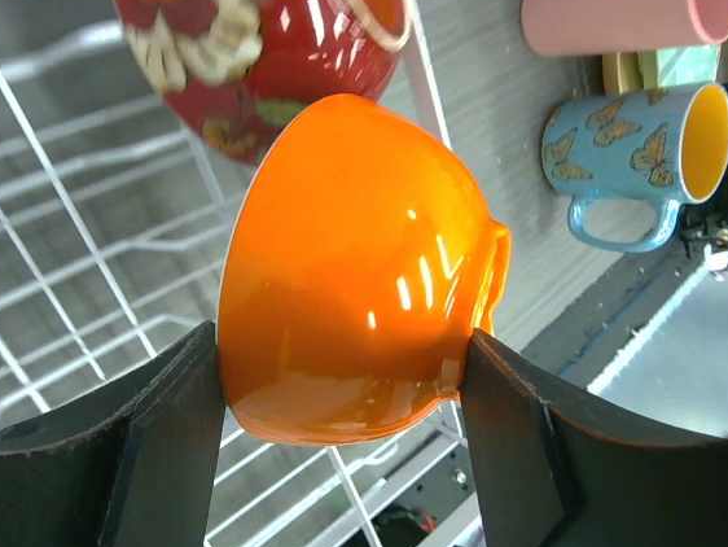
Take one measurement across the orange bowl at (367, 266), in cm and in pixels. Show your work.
Actual span ≈ 9.3 cm
Edges: (318, 444), (405, 121)
Apparent span = √((405 − 318)² + (444 − 121)²) = 335 px
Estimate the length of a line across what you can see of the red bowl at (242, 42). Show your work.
Actual span ≈ 8.6 cm
Edges: (139, 62), (397, 62)
Apparent span = 397 − 139 = 258 px
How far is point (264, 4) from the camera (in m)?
0.149
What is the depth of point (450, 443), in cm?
42.9
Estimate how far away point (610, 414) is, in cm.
8.4
